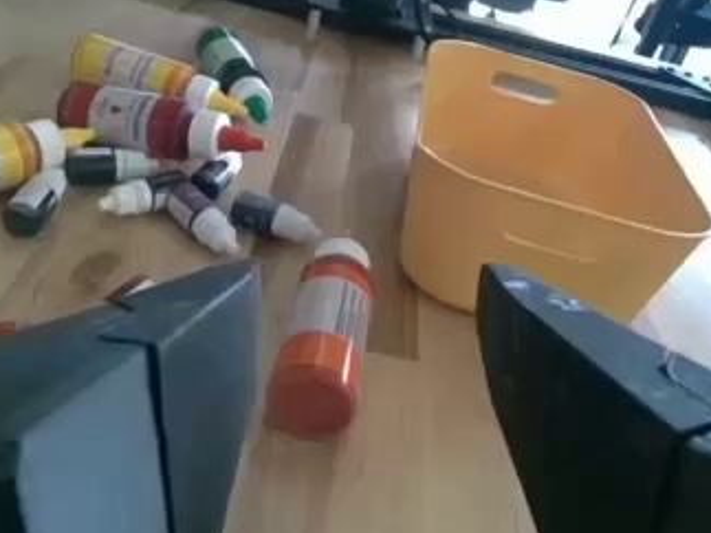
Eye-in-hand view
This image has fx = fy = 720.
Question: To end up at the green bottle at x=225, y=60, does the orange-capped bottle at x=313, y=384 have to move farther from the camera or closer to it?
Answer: farther

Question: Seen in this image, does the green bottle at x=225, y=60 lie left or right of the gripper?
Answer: left

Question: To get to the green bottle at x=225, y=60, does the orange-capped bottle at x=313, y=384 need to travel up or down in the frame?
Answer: up

